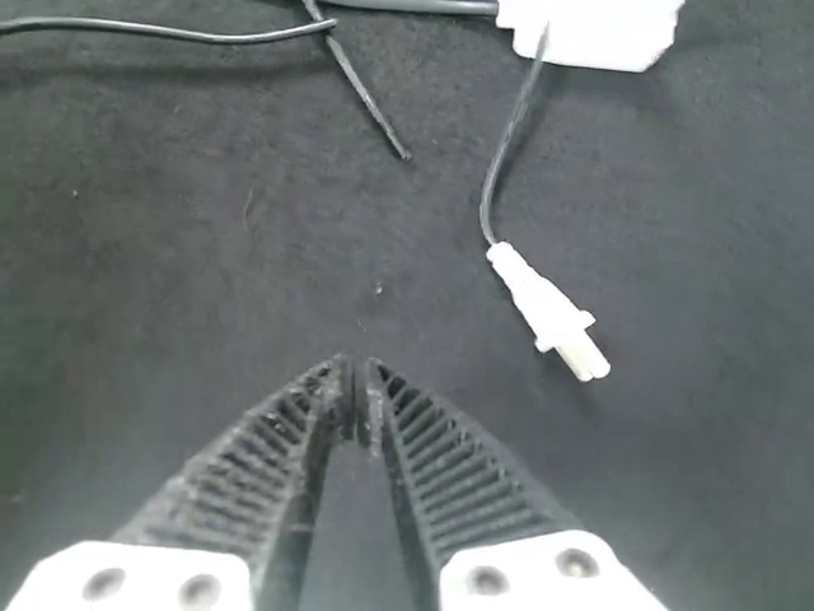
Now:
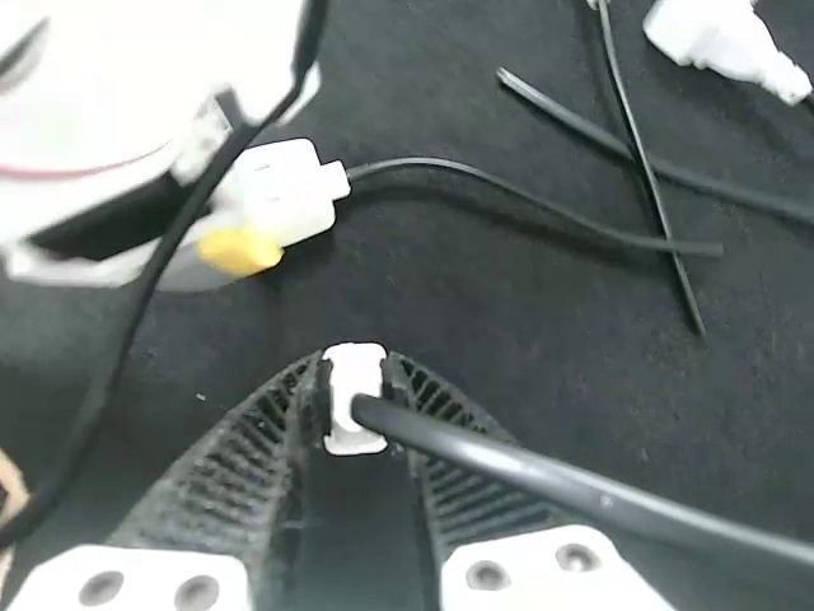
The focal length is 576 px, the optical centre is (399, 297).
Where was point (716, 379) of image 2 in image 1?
[429, 194]
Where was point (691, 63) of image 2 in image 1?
out of view
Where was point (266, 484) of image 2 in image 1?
on the gripper
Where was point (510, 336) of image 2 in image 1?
[216, 215]
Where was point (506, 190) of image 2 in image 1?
[169, 63]
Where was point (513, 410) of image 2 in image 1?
[239, 287]
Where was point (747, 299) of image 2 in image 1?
[441, 107]
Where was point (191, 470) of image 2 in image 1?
on the gripper
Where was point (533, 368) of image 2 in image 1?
[248, 239]
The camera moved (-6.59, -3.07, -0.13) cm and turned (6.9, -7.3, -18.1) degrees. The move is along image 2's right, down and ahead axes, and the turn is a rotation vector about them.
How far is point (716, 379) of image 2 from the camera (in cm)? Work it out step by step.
Match in image 1: (429, 194)
Lens distortion: small
With the camera's turn undone = (429, 194) rotated by (-6.9, 7.3, 18.1) degrees = (521, 288)
Disparity in x = 521 - 716 = -195 px
Pixels from centre = 521 - 399 = 122 px
Depth = (focal length * move right - pixels from centre * move ahead) / disparity = (576 * (-6.59) - 122 * (-0.13)) / (-195) = (-3795.84 - (-15.86)) / (-195) = -3779.98 / (-195) = 19.4 cm
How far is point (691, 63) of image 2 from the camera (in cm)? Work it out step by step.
Match in image 1: out of view, so can't triangulate
Depth ≈ 22.3 cm
